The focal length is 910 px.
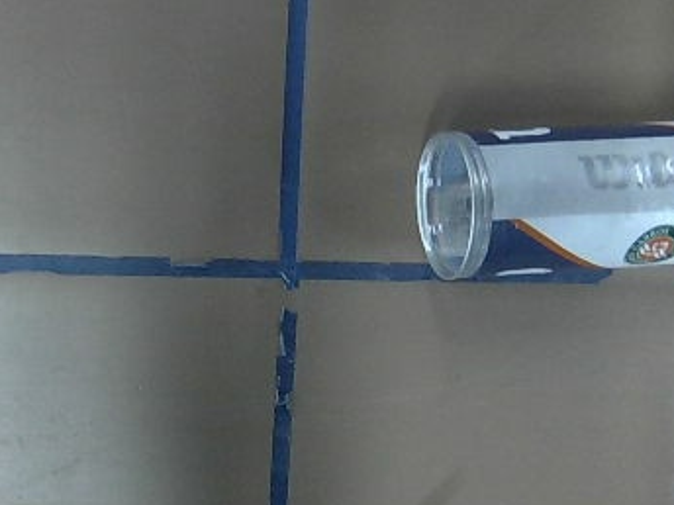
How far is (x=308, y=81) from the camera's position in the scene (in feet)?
1.563

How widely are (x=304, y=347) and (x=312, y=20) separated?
17.3 cm

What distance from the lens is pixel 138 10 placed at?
0.451 meters

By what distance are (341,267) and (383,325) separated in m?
0.041

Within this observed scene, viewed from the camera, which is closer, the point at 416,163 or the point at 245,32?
the point at 245,32

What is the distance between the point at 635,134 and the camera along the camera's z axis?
464 millimetres

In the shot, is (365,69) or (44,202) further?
(365,69)

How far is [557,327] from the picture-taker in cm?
52.7

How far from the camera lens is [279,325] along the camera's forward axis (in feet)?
1.601

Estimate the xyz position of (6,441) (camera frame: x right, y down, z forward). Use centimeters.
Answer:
(-17.3, 9.9, 46.0)

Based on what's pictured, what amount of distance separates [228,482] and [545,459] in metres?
0.184

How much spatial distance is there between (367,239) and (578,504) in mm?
203

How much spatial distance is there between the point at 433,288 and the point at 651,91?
6.45 inches

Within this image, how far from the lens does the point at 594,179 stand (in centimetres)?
44.6

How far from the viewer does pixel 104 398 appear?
470 millimetres

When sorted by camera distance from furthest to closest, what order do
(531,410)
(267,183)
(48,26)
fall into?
(531,410)
(267,183)
(48,26)

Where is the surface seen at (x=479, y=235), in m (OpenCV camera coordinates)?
(0.067, -0.008, 0.440)

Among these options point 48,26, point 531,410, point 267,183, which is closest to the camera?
point 48,26

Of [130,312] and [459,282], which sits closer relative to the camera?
[130,312]

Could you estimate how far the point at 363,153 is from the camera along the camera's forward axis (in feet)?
1.602

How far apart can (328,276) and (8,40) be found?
0.672ft

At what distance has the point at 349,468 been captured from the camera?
507 millimetres

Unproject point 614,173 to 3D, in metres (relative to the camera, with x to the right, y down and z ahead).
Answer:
(0.131, -0.038, 0.449)
